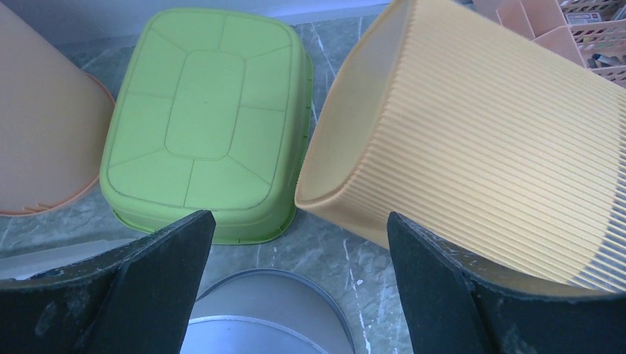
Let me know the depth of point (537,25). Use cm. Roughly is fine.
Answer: I'd say 53 cm.
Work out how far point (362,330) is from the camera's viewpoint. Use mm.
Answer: I'd estimate 437 mm.
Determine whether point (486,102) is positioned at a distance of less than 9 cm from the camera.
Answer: No
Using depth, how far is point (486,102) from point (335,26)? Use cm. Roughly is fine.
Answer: 42 cm
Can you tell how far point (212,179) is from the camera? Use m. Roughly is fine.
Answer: Depth: 0.40 m.
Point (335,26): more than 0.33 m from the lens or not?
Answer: Yes
